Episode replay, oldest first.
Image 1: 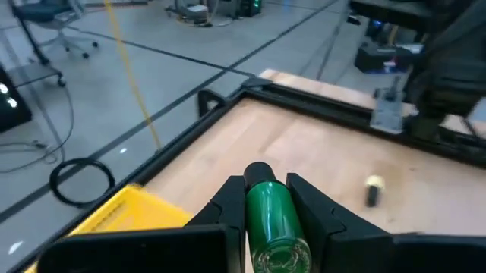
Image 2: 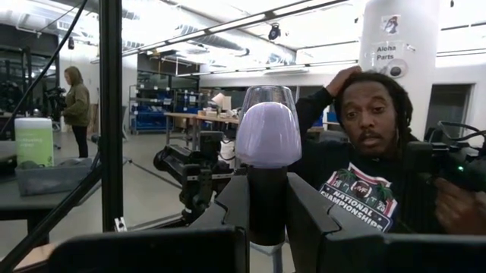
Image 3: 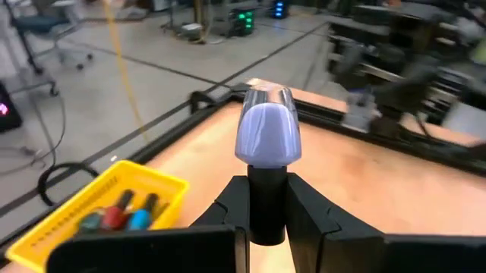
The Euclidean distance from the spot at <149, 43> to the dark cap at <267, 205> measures 14.3ft.
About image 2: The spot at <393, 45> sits 7.8ft from the camera.
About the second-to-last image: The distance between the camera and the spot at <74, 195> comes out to 1.6ft.
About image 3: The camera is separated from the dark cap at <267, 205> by 0.3ft.
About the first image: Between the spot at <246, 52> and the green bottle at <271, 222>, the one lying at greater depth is the spot at <246, 52>.
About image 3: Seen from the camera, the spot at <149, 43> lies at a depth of 12.7ft.
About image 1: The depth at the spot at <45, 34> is 10.4ft.
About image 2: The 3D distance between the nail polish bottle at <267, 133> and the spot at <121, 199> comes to 1.9ft.
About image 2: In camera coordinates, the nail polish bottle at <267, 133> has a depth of 0.3ft.
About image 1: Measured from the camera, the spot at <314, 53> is 10.2ft away.
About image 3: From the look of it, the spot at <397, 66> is 1.1ft from the camera.
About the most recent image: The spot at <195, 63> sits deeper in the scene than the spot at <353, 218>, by 10.6ft.
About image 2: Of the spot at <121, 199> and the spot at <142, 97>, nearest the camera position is the spot at <121, 199>.
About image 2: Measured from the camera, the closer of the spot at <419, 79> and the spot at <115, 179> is the spot at <115, 179>.
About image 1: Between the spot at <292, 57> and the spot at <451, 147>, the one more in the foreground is the spot at <451, 147>.
